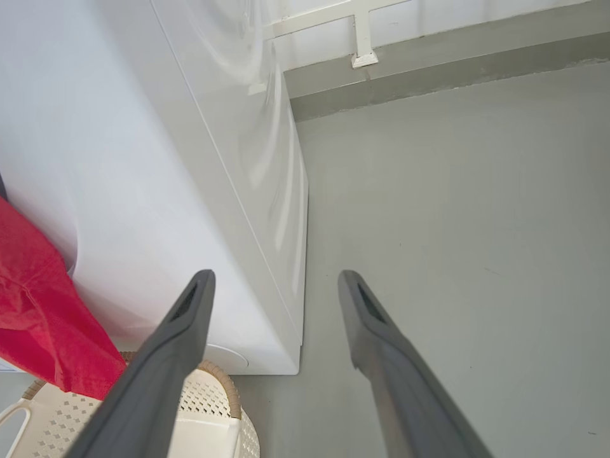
Which object has the greater depth, the surface at column 305, row 28 or the surface at column 318, row 229?
Answer: surface at column 305, row 28
Is it the surface at column 28, row 268 or the surface at column 538, row 21 that's farther from the camera?
Answer: surface at column 538, row 21
Does the camera see the surface at column 136, row 175 at a greater distance than the surface at column 262, row 326? (yes/no)
Answer: no
How far into the scene is the surface at column 312, row 155, counting from the camera? In centimetres, please.
Answer: 85.3
Please estimate how far the surface at column 318, row 229 lies from the surface at column 538, row 21. In centimetres, please.
Answer: 94.8
